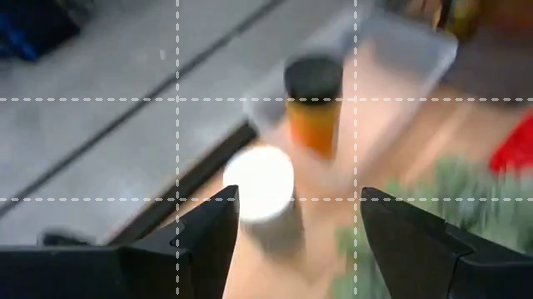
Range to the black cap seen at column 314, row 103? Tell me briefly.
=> The black cap seen at column 314, row 103 sits about 20.2 cm away.
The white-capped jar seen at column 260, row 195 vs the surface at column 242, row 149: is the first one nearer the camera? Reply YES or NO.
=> YES
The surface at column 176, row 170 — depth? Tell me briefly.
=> Roughly 133.1 cm.
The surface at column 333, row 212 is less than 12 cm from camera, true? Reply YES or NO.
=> NO
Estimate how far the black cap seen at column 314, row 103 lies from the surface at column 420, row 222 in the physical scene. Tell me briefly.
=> The distance is about 14.2 cm.
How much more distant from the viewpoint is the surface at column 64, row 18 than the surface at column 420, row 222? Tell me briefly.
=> It's 194.1 cm farther away.
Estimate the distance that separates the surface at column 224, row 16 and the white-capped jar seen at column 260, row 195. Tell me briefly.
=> About 208.5 cm apart.
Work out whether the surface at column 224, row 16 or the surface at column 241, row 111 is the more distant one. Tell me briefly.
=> The surface at column 224, row 16, I'd say.
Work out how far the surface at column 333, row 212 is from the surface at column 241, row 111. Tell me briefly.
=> My estimate is 125.4 cm.
